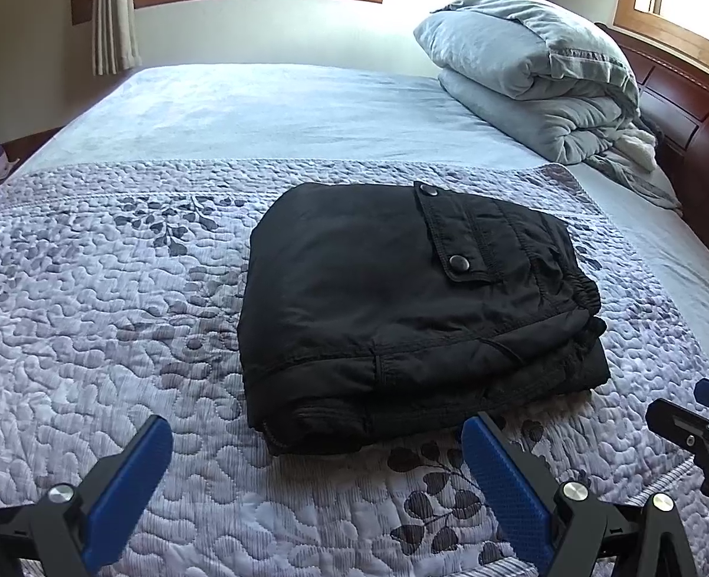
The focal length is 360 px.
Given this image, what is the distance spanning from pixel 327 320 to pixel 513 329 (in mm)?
136

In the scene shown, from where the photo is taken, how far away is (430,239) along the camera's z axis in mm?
302

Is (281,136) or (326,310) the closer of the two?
(326,310)

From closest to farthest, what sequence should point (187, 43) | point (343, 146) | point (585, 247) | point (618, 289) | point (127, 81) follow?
point (618, 289)
point (585, 247)
point (343, 146)
point (127, 81)
point (187, 43)

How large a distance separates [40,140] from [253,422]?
2.399 m

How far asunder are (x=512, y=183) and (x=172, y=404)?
0.682 meters

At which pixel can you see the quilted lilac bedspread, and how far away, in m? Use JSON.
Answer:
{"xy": [40, 324], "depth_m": 0.266}

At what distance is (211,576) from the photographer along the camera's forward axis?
0.524 feet

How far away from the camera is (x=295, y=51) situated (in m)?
1.556

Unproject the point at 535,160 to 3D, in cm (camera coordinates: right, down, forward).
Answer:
(45.5, -32.1, 79.7)

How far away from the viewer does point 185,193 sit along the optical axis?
47.5 cm

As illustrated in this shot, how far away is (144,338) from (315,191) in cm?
20.3

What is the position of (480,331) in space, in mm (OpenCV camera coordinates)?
(90, 29, 248)

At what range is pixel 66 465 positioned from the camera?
184 mm

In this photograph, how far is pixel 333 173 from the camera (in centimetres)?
58.7

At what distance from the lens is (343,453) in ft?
0.751

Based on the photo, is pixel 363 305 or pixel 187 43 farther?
pixel 187 43

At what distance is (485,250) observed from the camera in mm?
306

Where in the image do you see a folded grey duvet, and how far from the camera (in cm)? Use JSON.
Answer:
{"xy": [536, 70], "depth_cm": 75.5}
